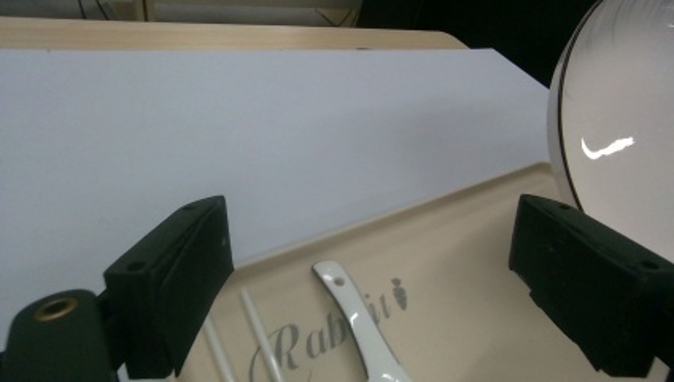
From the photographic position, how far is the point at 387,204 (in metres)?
0.261

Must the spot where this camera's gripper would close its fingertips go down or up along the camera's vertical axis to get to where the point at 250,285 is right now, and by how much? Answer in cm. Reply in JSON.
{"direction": "down", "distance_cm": 4.3}

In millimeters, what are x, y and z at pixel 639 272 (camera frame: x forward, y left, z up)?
(61, -54, -15)

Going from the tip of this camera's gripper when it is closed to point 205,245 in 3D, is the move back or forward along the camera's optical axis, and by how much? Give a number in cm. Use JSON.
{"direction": "back", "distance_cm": 3.3}

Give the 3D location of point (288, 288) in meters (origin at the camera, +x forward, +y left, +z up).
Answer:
(0.190, 0.027, -0.054)

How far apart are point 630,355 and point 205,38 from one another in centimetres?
43.5

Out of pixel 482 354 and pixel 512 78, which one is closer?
pixel 482 354

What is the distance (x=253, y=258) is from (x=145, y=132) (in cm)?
12.5

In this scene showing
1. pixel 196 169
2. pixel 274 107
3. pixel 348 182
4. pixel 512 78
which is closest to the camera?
pixel 196 169

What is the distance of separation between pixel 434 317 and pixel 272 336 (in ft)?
0.315

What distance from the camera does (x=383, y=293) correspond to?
0.674ft

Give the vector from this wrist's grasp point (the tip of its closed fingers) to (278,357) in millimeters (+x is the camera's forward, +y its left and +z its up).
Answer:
(52, 38, -73)

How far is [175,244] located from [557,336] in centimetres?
24.5

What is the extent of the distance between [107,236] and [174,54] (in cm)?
19.8

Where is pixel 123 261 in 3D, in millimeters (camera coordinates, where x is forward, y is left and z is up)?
(63, 40, -13)

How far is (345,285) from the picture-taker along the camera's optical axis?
0.622 ft

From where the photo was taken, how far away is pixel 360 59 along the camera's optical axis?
0.416 meters

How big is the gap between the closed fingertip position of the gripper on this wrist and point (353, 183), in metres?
0.153

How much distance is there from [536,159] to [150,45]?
16.71 inches

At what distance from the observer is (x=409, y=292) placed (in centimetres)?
21.1

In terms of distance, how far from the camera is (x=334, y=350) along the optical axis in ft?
0.574

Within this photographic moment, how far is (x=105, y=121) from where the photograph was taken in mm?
238

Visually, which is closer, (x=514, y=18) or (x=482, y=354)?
(x=482, y=354)

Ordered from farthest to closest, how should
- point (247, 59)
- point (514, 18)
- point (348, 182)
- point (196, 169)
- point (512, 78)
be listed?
point (514, 18) > point (512, 78) > point (247, 59) > point (348, 182) > point (196, 169)

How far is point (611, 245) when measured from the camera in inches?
2.74

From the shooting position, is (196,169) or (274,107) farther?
(274,107)

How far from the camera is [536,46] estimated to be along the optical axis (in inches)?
38.77
